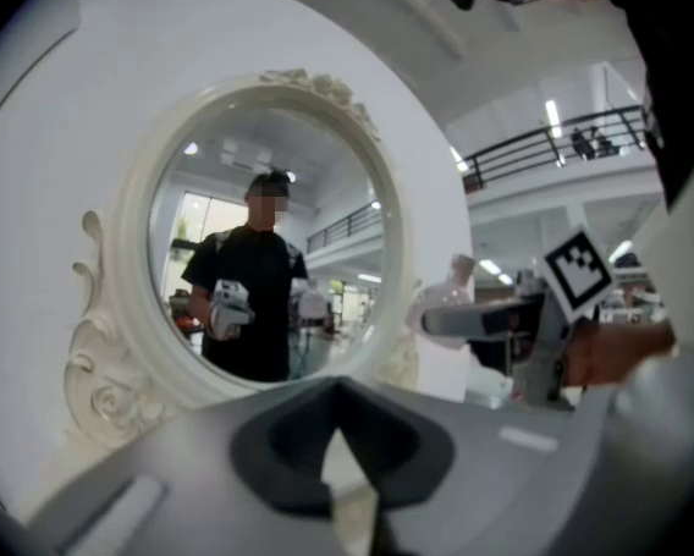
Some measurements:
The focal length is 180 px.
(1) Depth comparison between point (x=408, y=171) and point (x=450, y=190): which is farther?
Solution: point (x=450, y=190)
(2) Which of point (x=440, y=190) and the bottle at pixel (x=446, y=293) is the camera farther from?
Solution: point (x=440, y=190)
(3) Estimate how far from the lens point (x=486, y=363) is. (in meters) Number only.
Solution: 0.183
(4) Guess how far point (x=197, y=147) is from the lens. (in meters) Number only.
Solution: 0.201
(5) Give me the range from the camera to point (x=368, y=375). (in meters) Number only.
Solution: 0.318
